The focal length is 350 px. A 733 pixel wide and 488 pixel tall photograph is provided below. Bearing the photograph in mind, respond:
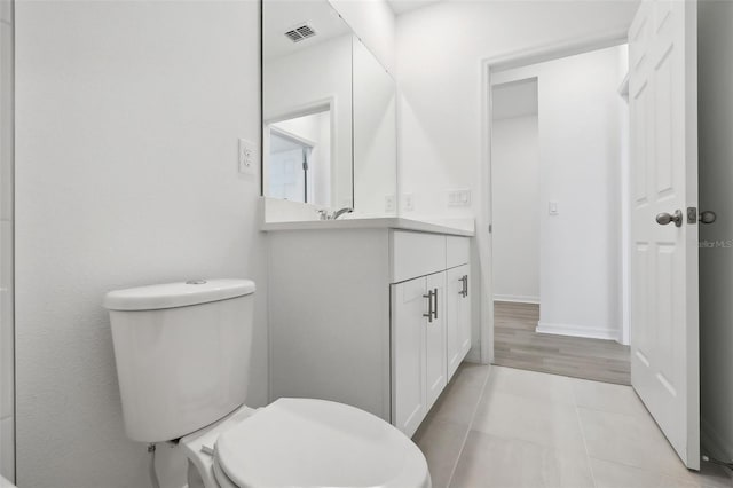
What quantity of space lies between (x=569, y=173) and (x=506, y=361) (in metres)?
1.66

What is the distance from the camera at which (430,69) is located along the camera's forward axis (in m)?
2.39

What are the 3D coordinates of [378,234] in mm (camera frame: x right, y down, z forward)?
(37, -30, 1076)

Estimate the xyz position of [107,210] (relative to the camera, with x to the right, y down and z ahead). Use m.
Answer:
(-0.64, -0.08, 0.86)

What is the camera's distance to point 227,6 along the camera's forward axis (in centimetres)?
120

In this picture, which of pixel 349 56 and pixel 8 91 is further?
pixel 349 56

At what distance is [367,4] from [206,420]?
234cm

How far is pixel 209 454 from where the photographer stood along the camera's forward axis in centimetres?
74

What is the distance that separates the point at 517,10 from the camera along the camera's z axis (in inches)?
84.3

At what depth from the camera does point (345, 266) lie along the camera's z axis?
114 cm

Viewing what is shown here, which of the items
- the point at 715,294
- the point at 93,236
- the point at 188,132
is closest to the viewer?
the point at 93,236

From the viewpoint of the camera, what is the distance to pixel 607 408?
160 centimetres

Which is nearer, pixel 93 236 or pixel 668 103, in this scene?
pixel 93 236

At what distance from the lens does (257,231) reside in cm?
131

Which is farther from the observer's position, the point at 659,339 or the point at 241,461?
the point at 659,339

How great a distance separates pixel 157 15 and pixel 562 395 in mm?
2234

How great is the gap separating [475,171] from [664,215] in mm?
1086

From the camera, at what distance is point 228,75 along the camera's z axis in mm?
1203

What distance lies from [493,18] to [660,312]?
1924mm

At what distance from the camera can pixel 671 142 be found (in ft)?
4.30

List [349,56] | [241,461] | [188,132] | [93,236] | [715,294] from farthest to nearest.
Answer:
[349,56], [715,294], [188,132], [93,236], [241,461]

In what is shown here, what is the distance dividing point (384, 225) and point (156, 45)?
0.82 m

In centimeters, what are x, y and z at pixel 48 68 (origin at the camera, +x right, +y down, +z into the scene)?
(-69, -38, 75)
